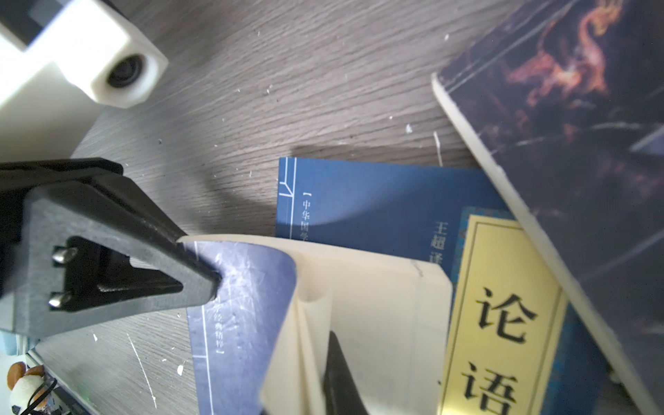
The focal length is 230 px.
Is the dark purple book at pixel [574, 126] left or right of the robot hand?
right
In the wrist cam, what up/down offset separates the end effector's pointing axis from the dark purple book at pixel [574, 126], in cm?
7.9 centimeters up
Give me the depth of the dark purple book at pixel [574, 126]. I need it in cm.
approx. 6.3 centimeters
